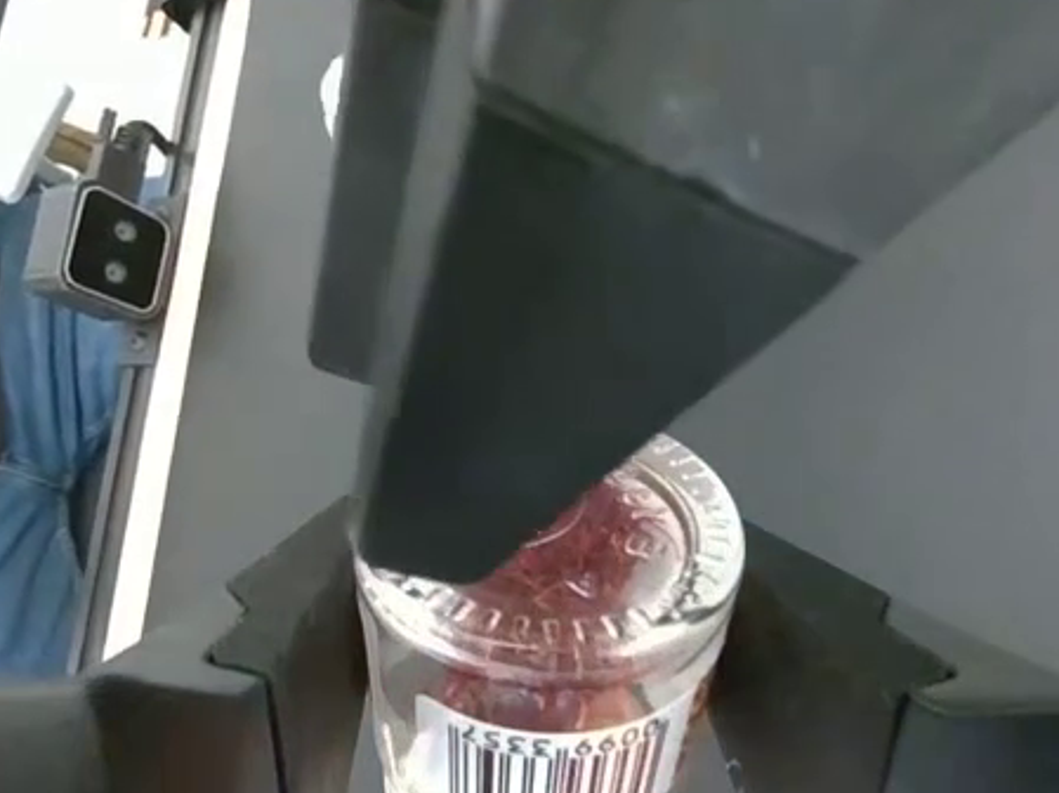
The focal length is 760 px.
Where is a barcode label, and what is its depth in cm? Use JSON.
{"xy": [491, 770], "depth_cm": 7.3}
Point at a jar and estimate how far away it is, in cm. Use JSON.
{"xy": [543, 664], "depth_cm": 6.6}
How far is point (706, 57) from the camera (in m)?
0.040
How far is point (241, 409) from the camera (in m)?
0.301
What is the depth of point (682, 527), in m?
0.081
